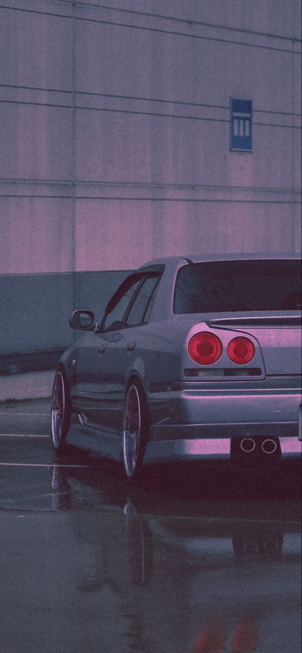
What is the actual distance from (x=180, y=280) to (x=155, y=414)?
3.40ft

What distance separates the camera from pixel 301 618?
5.81 metres

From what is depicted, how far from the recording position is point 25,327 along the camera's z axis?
20.8 metres

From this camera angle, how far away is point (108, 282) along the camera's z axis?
2283cm

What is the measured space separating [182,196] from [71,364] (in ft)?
43.1

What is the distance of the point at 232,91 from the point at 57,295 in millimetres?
6212

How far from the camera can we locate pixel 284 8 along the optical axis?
2647 cm

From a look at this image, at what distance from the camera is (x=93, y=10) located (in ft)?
72.5

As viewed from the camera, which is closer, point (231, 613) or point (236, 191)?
point (231, 613)

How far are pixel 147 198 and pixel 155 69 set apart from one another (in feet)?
7.32

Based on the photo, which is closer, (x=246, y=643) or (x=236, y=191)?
(x=246, y=643)

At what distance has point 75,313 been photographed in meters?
11.3

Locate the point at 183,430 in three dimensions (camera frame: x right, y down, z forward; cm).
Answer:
(20, 65, 852)

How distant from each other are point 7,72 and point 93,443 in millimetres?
10988

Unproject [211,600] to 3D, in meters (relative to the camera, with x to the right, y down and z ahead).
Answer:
(0.27, 1.24, 6.17)

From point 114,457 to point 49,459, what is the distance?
1.42m

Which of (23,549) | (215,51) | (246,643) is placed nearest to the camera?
(246,643)

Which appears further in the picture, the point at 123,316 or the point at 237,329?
the point at 123,316

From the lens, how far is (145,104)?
76.7 ft

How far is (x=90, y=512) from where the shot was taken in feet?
27.9

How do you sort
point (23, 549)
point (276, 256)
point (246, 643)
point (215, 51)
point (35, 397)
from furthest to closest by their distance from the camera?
1. point (215, 51)
2. point (35, 397)
3. point (276, 256)
4. point (23, 549)
5. point (246, 643)

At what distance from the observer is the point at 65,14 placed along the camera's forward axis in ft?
70.7

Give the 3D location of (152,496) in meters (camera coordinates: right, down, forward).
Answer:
(0.01, 1.13, 9.00)
